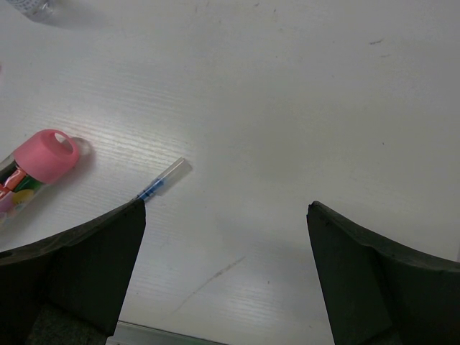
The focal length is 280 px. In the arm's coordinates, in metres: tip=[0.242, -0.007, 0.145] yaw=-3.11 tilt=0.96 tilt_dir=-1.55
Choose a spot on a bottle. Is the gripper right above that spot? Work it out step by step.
Bottle: pixel (44, 158)
Where the gripper would land: (230, 201)
Offset right in the picture ≈ -0.163 m
Offset up in the picture ≈ 0.038 m
Picture right, in the arm's axes = (cos(yaw), sin(yaw)) = (cos(-3.11), sin(-3.11)) = (-1.000, -0.032)
Picture up, in the arm's axes = (-sin(yaw), cos(yaw)) = (0.032, -1.000)
Move = offset right * picture right + offset up * picture up = -0.163 * (-1.000, -0.032) + 0.038 * (0.032, -1.000) = (0.164, -0.033) m
Target = tip + move = (0.242, -0.007) + (0.164, -0.033) = (0.406, -0.040) m
Length of the move = sqrt(0.164^2 + (-0.033)^2) = 0.167 m
Lined up (within 0.02 m)? 0.167 >= 0.02, so no
